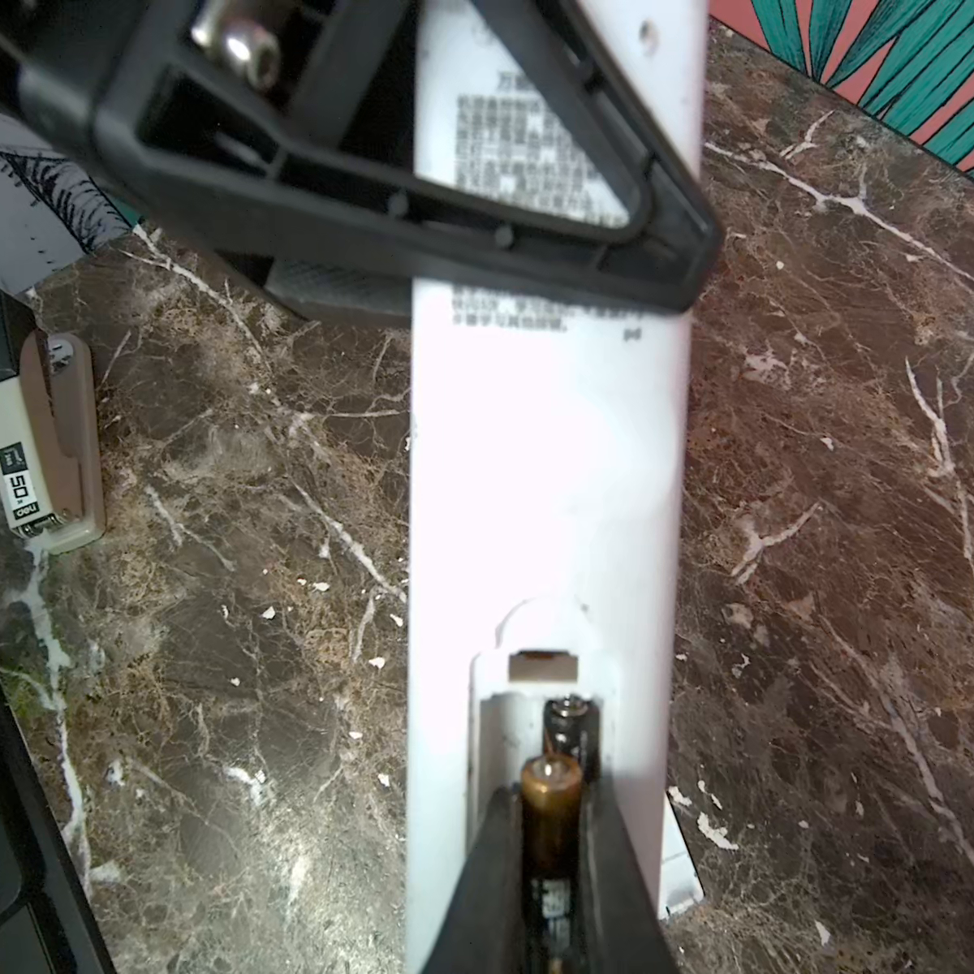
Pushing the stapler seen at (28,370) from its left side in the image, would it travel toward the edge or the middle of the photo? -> The middle.
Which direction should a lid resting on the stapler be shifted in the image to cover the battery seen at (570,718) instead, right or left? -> Right.
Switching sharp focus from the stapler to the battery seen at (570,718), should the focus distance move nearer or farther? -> Nearer.
